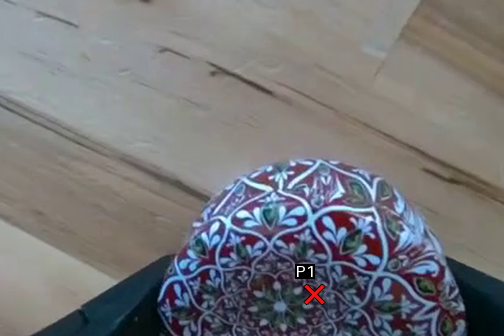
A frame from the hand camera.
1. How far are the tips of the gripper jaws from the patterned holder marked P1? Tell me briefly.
About 0.032 meters.
